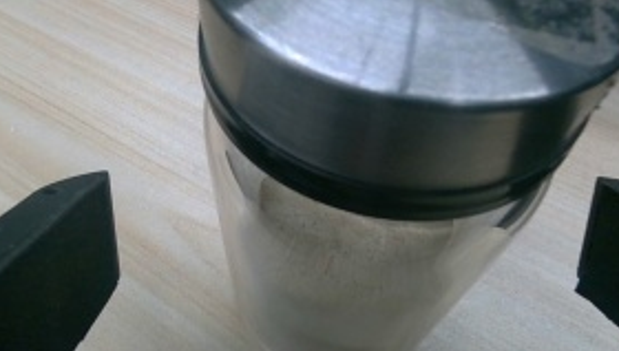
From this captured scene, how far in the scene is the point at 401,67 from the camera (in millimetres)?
47

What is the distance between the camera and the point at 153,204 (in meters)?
0.160

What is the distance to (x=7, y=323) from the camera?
0.191ft

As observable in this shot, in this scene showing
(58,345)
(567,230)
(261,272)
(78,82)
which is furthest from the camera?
(78,82)

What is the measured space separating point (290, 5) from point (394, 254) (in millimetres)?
38

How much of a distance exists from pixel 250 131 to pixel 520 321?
12.1 cm

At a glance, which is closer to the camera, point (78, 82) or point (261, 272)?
point (261, 272)

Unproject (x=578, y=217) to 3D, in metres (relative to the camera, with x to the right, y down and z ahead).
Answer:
(0.092, 0.014, 0.166)

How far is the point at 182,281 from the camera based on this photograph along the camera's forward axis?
5.73 inches

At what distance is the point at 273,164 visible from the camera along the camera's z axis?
0.197 ft

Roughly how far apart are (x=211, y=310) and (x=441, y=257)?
0.291ft

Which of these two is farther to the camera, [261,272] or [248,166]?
[261,272]

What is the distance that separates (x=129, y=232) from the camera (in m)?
0.153

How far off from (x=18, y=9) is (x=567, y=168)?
239 millimetres

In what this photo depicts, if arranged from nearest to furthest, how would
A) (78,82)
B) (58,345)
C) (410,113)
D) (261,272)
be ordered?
(410,113)
(58,345)
(261,272)
(78,82)

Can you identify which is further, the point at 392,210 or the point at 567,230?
the point at 567,230

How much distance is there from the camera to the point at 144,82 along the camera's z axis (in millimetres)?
190

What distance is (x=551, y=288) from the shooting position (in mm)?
151

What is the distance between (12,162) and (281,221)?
0.139 metres

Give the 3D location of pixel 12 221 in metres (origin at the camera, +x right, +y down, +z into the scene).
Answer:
(-0.041, 0.006, 0.066)

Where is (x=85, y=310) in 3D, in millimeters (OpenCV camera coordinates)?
(-35, 21, 76)

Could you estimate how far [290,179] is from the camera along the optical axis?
60 millimetres

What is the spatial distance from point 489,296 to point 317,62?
0.410 feet
